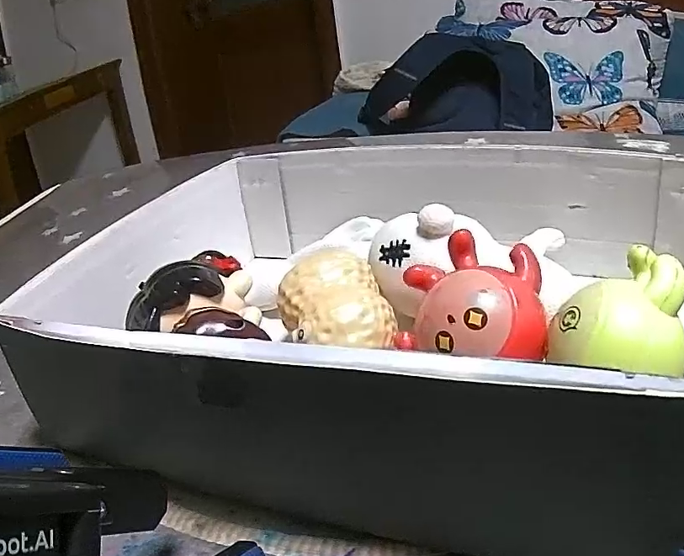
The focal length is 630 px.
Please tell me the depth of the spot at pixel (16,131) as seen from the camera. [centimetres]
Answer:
194.1 cm
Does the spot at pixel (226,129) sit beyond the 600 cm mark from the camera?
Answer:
no
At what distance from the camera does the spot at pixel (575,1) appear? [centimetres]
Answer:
154.0 cm
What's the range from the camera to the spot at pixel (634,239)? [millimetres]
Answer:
285 mm
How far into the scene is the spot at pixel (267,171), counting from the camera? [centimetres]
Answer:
37.5 cm
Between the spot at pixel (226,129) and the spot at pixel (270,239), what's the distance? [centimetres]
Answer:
227.1 cm
